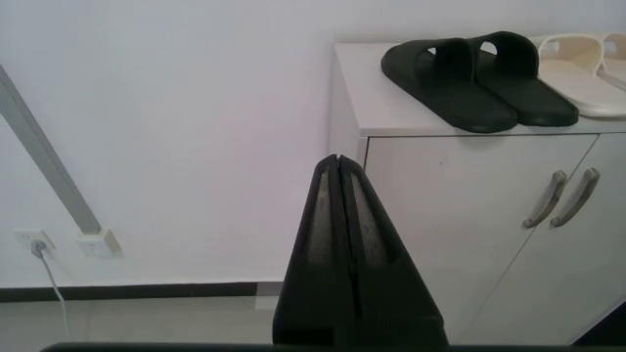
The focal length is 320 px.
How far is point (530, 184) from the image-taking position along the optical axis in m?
0.327

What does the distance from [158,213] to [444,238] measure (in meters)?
0.539

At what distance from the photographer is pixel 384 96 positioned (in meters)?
0.317

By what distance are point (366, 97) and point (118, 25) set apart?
361 millimetres

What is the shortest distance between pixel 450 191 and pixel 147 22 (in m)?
0.443

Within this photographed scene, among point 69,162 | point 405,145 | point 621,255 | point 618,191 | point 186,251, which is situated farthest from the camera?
point 186,251

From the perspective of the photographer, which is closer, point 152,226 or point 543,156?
point 543,156

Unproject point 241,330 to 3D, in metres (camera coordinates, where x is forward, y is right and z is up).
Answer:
(0.783, -0.174, -0.369)

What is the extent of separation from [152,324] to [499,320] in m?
0.764

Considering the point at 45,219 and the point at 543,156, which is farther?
the point at 45,219

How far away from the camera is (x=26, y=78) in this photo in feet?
1.523

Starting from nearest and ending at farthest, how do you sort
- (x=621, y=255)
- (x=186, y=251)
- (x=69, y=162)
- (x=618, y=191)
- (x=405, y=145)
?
(x=405, y=145) < (x=618, y=191) < (x=621, y=255) < (x=69, y=162) < (x=186, y=251)

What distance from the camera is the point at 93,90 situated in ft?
1.579

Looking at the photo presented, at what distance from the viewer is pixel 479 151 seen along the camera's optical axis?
0.292 m

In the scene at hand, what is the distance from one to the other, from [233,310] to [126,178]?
0.429 m

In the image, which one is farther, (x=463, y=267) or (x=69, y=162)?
(x=69, y=162)

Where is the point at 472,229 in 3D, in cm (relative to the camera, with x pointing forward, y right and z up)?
(36.6, 18.6, -5.6)

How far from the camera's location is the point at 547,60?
0.376m

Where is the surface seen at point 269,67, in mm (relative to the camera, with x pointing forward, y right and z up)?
(479, -63, 169)

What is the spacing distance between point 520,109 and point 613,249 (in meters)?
0.301

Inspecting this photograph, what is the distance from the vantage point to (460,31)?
471 mm

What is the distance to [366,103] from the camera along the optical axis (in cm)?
30.5

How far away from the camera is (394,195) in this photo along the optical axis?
0.318 meters
